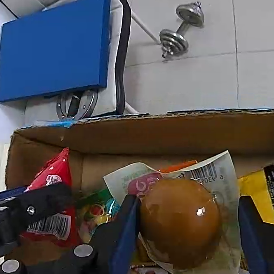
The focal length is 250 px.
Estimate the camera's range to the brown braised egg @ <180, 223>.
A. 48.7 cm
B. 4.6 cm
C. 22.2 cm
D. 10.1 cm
D.
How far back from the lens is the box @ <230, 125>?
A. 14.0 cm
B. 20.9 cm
A.
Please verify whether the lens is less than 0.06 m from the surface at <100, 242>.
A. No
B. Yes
A.
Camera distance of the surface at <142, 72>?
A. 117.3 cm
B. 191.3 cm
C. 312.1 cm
A.
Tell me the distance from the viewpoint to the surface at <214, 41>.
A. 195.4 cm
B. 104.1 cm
B.
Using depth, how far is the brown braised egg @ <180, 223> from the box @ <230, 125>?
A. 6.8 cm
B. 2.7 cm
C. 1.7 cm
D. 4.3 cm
A.
